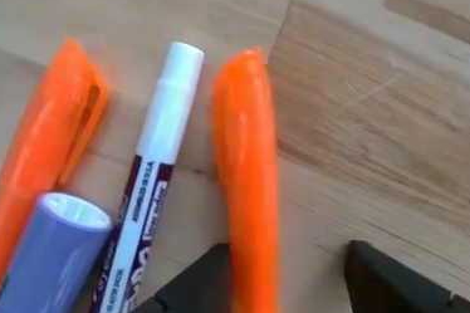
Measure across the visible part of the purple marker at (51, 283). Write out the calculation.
Real size ≈ 1.6 cm
Endpoints: (10, 264), (76, 294)
Apparent size = √((76 − 10)² + (294 − 264)²) = 72 px
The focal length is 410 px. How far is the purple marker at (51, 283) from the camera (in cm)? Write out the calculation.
Depth = focal length × real size / apparent size = 410 × 1.6 / 72 = 9.1 cm
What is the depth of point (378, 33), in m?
0.085
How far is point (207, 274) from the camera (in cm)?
8.2
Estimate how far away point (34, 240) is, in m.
0.089
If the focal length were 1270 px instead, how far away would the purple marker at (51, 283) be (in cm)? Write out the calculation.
Depth = focal length × real size / apparent size = 1270 × 1.6 / 72 = 28.2 cm
